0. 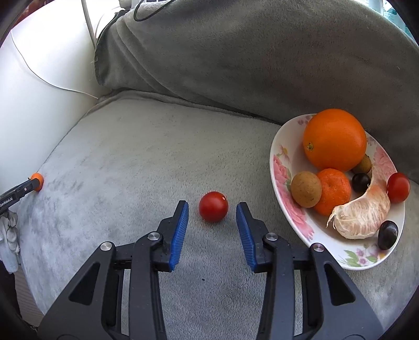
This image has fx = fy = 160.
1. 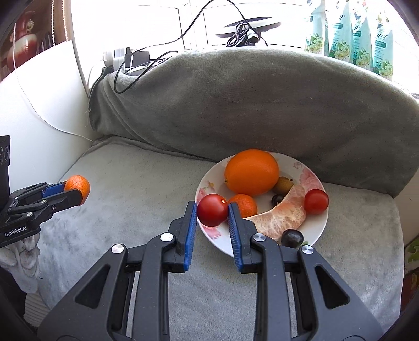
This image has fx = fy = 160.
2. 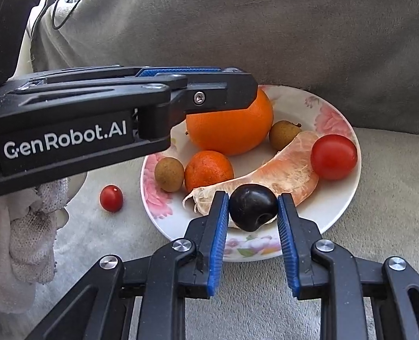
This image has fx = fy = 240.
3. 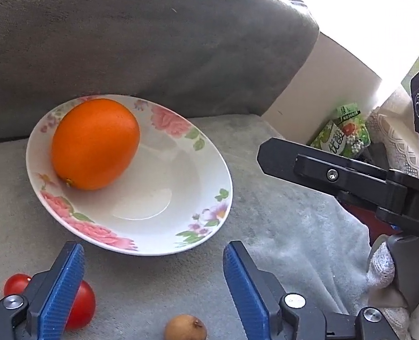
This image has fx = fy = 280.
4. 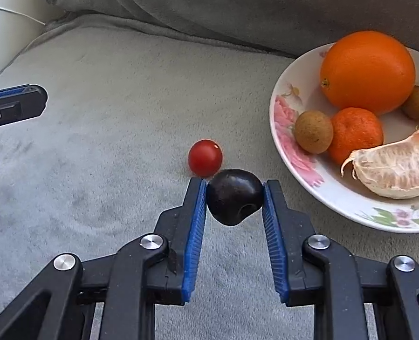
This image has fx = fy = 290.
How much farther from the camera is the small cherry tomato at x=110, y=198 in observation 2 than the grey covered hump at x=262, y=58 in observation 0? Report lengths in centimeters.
8.0cm.

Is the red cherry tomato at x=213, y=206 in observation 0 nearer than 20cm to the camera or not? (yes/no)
Yes.

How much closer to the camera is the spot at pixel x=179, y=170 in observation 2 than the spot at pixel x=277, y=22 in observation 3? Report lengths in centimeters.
12.7cm.

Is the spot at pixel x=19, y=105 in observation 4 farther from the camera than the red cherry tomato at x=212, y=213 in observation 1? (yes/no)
Yes.

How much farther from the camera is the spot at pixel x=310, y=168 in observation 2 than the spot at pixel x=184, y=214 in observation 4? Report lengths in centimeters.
6.3cm.

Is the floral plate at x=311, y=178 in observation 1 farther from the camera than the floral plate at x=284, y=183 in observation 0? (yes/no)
Yes.

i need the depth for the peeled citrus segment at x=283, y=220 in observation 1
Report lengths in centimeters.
16.2cm.

